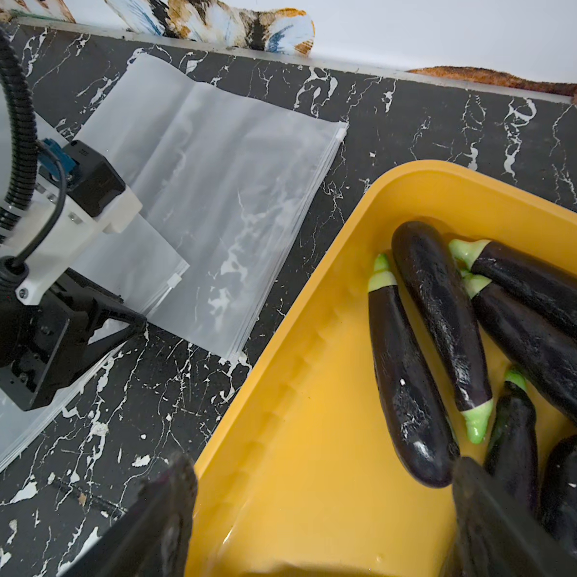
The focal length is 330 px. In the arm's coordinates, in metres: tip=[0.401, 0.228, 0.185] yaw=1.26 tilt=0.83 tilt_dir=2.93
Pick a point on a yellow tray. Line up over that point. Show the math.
Yellow tray: pixel (326, 346)
Where the gripper would land: (348, 443)
Error right in the picture: about -0.017 m
Error up in the picture: about 0.067 m
Picture right, in the arm's axes = (cos(yaw), sin(yaw)) = (cos(1.26), sin(1.26)) = (0.306, 0.952)
Picture up, in the arm's axes = (-sin(yaw), cos(yaw)) = (-0.952, 0.306)
Move = error right * picture right + error up * picture up = -0.017 * (0.306, 0.952) + 0.067 * (-0.952, 0.306) = (-0.069, 0.004) m
Target = tip + move = (0.401, 0.228) + (-0.069, 0.004) = (0.332, 0.232) m
Length of the move = sqrt((-0.069)^2 + 0.004^2) = 0.069 m
Lined up already (within 0.02 m)? 0.069 >= 0.02, so no
